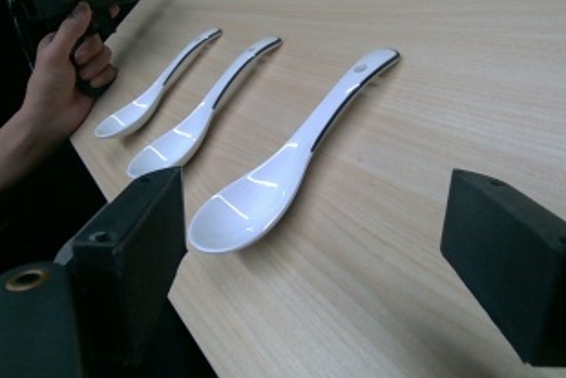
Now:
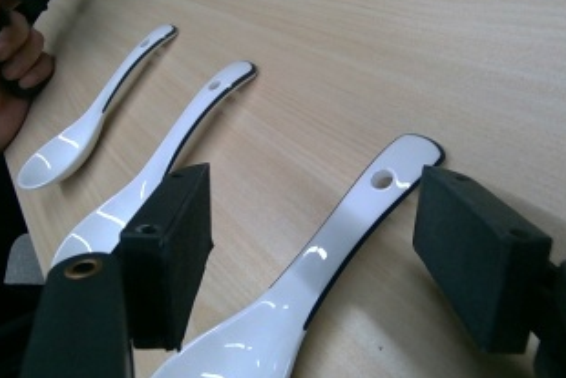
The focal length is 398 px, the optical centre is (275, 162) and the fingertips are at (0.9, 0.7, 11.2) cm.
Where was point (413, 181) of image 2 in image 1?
[378, 66]
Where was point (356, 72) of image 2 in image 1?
[348, 28]
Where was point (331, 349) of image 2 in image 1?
[328, 170]
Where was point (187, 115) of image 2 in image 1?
[228, 71]
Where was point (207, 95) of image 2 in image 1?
[246, 54]
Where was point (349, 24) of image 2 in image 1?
[344, 5]
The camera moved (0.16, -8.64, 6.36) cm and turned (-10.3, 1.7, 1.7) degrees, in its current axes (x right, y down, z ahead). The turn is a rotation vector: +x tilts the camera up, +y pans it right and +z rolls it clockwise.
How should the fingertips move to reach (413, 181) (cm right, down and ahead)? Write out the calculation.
In image 1: (378, 66)
Lens distortion: small
Without the rotation = (378, 66) rotated by (10.3, -1.7, -1.7) degrees = (367, -16)
Disparity in y = -16 - 181 = -197 px
Pixels from centre = -16 - 162 = -178 px
Depth = (focal length * move down - pixels from centre * move ahead) / disparity = (398 * (-8.64) - (-178) * 6.36) / (-197) = (-3438.72 - (-1132.08)) / (-197) = -2306.64 / (-197) = 11.7 cm
Right of the camera = (x - centre x) * depth / focal length = (413 - 275) * 11.7 / 398 = 4.1 cm
Down from the camera = (y - centre y) * depth / focal length = (181 - 162) * 11.7 / 398 = 0.6 cm
From the fingertips = (right, down, depth) - fingertips = (4.1, 0.6, 11.7) - (0.9, 0.7, 11.2) = (3.2, -0.1, 0.5) cm
Between the fingers? maybe
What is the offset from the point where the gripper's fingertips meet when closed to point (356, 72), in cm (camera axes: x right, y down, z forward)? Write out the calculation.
In image 1: (348, 28)
Lens distortion: small
Without the rotation = (348, 28) rotated by (10.3, -1.7, -1.7) degrees = (336, -59)
Disparity in y = -59 - 72 = -131 px
Pixels from centre = -59 - 162 = -221 px
Depth = (focal length * move down - pixels from centre * move ahead) / disparity = (398 * (-8.64) - (-221) * 6.36) / (-131) = (-3438.72 - (-1405.56)) / (-131) = -2033.16 / (-131) = 15.5 cm
Right of the camera = (x - centre x) * depth / focal length = (356 - 275) * 15.5 / 398 = 3.2 cm
Down from the camera = (y - centre y) * depth / focal length = (72 - 162) * 15.5 / 398 = -3.5 cm
From the fingertips = (right, down, depth) - fingertips = (3.2, -3.5, 15.5) - (0.9, 0.7, 11.2) = (2.3, -4.2, 4.3) cm
Between the fingers? no
